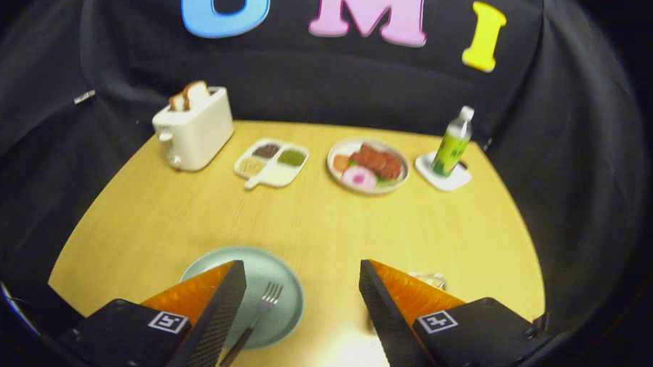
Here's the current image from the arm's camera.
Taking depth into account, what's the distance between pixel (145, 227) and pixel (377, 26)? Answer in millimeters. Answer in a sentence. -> I get 797 millimeters.
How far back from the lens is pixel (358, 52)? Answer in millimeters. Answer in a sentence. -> Pixel (358, 52) sits about 551 millimeters away.
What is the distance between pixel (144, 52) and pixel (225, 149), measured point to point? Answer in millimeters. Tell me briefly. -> Straight line: 526 millimeters.
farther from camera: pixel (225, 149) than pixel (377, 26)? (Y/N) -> Y
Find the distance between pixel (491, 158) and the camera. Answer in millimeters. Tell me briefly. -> Around 854 millimeters.
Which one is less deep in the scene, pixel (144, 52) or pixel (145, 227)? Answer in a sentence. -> It's pixel (145, 227).
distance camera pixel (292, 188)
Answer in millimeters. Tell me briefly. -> Approximately 518 millimeters.
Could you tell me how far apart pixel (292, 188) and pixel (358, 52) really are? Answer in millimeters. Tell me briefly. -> Estimated: 461 millimeters.
